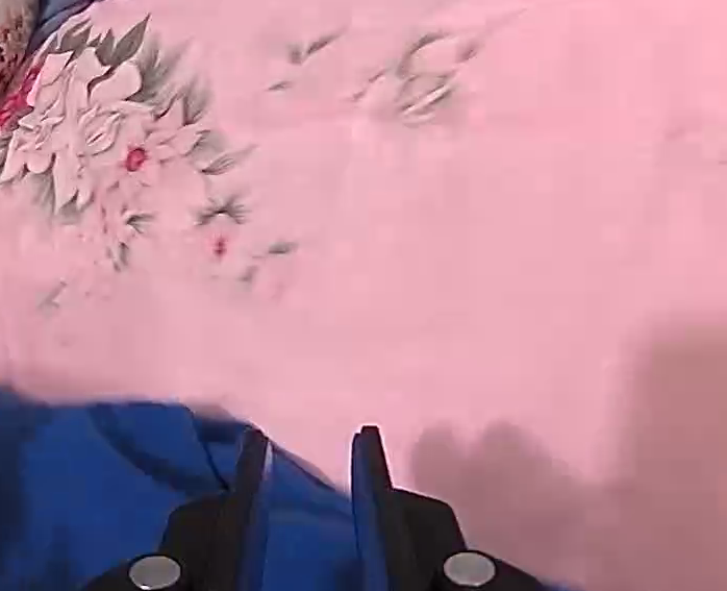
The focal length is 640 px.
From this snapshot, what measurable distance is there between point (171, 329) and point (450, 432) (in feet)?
0.407

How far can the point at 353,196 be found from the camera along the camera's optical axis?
258mm

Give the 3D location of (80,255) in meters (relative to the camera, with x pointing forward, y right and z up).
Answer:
(0.300, -0.142, 0.020)

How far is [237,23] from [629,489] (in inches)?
12.44

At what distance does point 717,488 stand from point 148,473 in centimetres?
16.8

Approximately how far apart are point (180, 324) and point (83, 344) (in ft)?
0.171

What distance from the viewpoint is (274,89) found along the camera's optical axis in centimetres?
30.3

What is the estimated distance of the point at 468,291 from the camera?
0.715 ft

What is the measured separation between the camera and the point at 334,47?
295mm

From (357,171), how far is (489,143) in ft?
0.183

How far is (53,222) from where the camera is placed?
1.066 ft

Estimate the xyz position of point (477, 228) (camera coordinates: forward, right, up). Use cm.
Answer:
(23.0, 4.2, 2.4)

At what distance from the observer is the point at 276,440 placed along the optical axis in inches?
8.22

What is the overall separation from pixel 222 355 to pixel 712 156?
19.9 centimetres

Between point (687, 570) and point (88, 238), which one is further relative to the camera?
point (88, 238)

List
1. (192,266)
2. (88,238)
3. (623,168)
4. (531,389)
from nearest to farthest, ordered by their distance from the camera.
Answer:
(531,389)
(623,168)
(192,266)
(88,238)

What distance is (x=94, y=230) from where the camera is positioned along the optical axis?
12.06 inches

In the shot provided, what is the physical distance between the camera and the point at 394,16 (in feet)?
0.975

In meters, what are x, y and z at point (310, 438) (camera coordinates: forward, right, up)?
(0.205, -0.017, -0.046)

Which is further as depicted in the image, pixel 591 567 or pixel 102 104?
pixel 102 104

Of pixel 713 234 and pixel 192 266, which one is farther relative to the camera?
pixel 192 266

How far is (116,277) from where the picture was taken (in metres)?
0.281

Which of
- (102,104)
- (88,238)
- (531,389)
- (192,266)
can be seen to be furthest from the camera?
(102,104)
